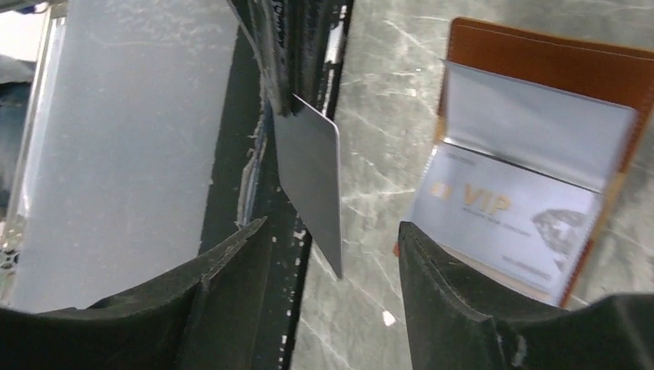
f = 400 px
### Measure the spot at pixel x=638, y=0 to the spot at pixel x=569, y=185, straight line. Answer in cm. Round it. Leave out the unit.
11

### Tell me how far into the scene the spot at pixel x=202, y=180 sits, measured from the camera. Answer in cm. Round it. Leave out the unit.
39

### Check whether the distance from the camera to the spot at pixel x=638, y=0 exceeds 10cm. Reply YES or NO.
YES.

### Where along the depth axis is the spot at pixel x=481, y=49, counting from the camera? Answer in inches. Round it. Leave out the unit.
8

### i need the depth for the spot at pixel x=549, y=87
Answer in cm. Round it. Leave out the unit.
18

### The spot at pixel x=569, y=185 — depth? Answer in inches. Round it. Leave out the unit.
8

